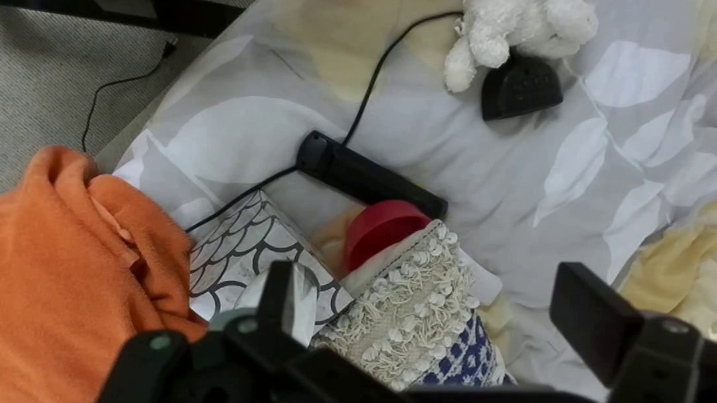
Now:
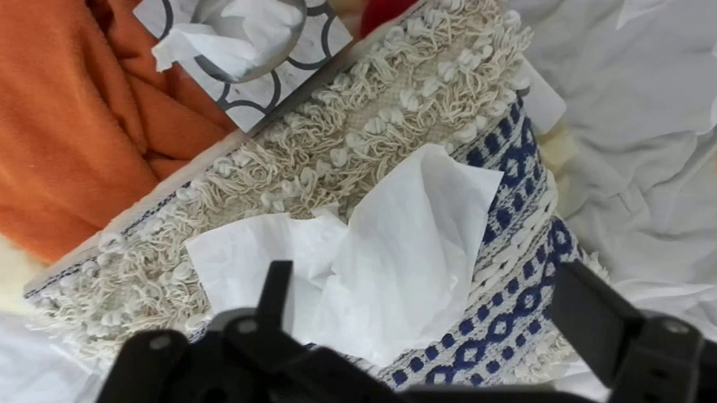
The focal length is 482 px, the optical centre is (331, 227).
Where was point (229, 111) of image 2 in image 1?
hidden
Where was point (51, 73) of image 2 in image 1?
[103, 331]
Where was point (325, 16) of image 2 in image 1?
[333, 289]
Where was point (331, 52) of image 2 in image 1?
[338, 310]
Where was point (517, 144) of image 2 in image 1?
[473, 343]
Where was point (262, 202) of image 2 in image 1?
out of view
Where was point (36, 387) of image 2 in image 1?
out of view
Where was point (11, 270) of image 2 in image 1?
out of view
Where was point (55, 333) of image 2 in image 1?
out of view
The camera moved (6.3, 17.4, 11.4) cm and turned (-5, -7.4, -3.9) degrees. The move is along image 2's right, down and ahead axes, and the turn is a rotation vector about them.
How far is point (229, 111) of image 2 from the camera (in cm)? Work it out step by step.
Same point in image 1: hidden, so can't triangulate
Depth ≈ 36.7 cm
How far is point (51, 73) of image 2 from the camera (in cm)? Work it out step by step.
Same point in image 1: (103, 331)
Lens distortion: small
With the camera's turn undone = (103, 331) rotated by (5, 7.4, 3.9) degrees = (173, 271)
Disparity in y = 271 - 73 = 198 px
Pixels from centre = 271 - 227 = 44 px
Depth = (focal length * move down - pixels from centre * move ahead) / disparity = (482 * 17.4 - 44 * 11.4) / 198 = (8386.8 - 501.6) / 198 = 7885.2 / 198 = 39.8 cm
